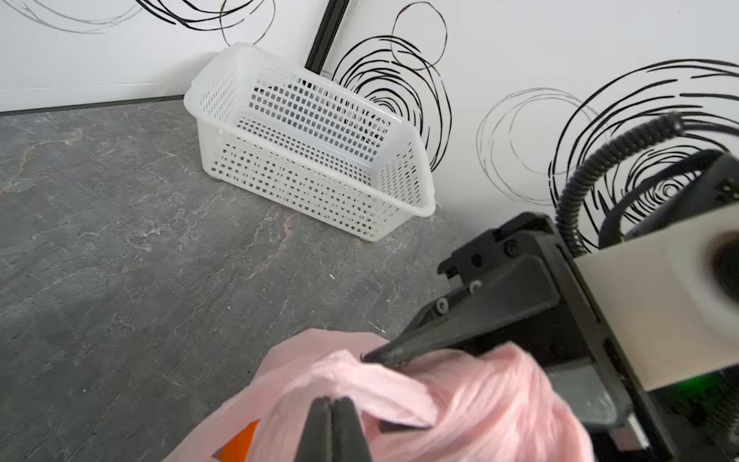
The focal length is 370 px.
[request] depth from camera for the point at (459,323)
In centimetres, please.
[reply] 14.2
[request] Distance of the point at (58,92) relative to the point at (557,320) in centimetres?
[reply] 62.3
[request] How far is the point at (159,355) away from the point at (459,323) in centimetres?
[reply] 29.5
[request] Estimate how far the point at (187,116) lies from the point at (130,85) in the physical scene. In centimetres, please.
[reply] 9.8
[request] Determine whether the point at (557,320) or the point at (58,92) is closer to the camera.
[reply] point at (557,320)
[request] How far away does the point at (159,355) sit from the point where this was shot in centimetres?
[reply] 32.5
